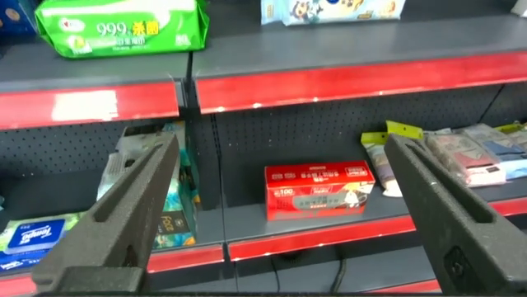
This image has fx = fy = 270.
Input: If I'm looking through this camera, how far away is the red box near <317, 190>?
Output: 590 mm
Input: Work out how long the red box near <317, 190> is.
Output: 236 mm
